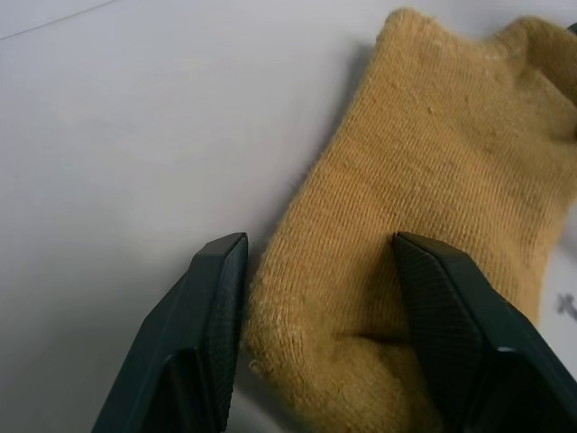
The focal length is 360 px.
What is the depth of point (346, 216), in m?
0.10
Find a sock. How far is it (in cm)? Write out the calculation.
Location: (452, 149)
Edge pixels: (317, 165), (540, 283)
Span in pixels = sqrt((540 - 317)**2 + (283 - 165)**2) = 252 px
Real span ~ 7.6 cm
Distance = focal length * real span / span in pixels = 360 * 7.6 / 252 = 10.9 cm
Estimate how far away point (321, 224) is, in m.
0.10
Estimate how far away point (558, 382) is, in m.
0.06
